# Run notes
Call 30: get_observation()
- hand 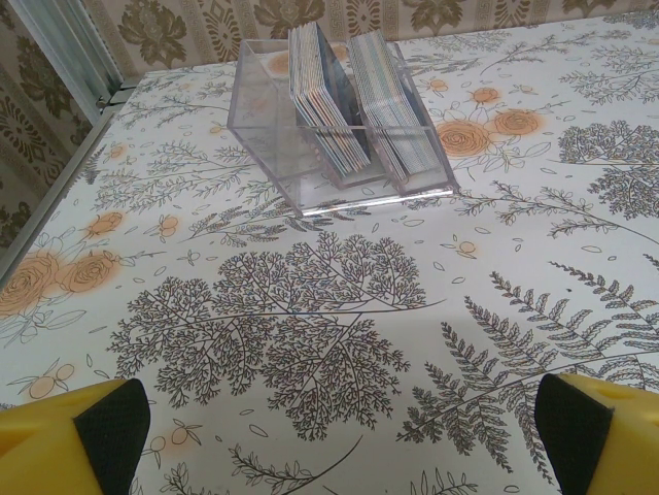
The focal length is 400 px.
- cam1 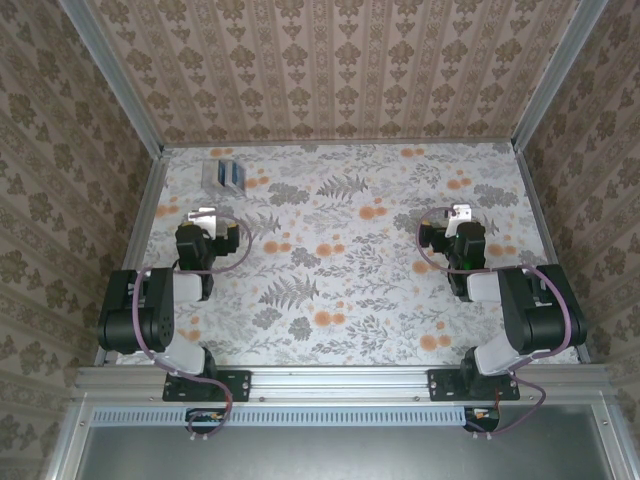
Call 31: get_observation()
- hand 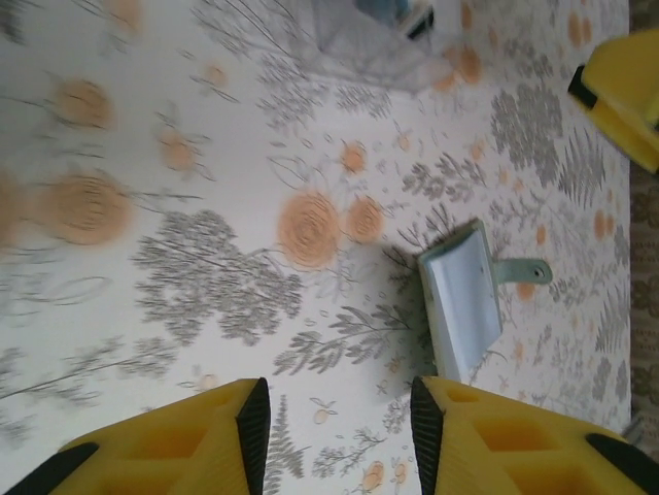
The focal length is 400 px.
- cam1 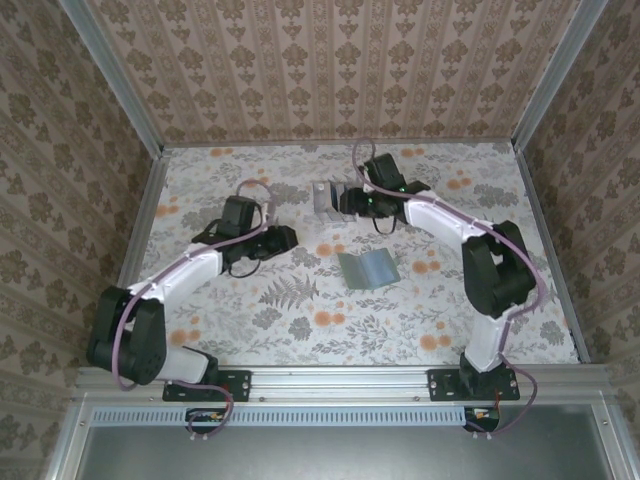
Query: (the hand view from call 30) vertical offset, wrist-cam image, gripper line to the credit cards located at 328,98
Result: 5.2 centimeters up in the tool frame.
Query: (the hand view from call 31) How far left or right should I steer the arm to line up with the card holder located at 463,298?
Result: Around 9.2 centimeters right.
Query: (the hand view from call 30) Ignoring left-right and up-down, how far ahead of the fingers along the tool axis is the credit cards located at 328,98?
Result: The credit cards located at 328,98 are 13.8 centimeters ahead.
